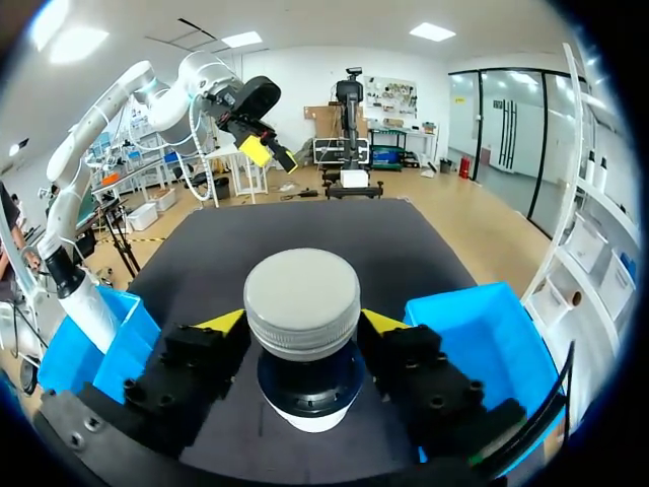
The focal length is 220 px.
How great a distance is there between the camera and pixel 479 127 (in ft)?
8.959

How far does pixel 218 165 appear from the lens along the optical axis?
3.774m

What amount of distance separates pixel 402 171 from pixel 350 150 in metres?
1.695

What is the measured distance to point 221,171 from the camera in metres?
3.806

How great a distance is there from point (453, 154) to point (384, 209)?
469.3cm

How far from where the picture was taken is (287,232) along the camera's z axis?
0.475m

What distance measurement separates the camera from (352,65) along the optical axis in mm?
3101

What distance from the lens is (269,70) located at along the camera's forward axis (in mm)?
3133

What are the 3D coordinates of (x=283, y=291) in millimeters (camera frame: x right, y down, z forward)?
(-11, 20, 75)

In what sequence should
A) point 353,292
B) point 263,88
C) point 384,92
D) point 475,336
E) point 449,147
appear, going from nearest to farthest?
point 353,292, point 475,336, point 263,88, point 384,92, point 449,147

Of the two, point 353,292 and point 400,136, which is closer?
point 353,292

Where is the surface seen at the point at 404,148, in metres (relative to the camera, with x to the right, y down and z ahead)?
(1.782, -1.739, 3.673)

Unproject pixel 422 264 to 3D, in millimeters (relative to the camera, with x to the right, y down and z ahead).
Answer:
(203, 50, 360)

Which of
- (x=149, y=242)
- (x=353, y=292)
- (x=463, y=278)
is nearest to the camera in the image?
(x=353, y=292)

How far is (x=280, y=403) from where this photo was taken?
8.5 cm

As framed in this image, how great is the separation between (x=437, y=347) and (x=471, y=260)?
1952mm

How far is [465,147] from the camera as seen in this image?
3.300m

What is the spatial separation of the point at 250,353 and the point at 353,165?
2.443 m

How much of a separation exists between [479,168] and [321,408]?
15.111 feet

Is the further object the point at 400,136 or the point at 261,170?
the point at 400,136

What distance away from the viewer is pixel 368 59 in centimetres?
300.6

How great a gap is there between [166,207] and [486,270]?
3837mm

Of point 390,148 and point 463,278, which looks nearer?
point 463,278
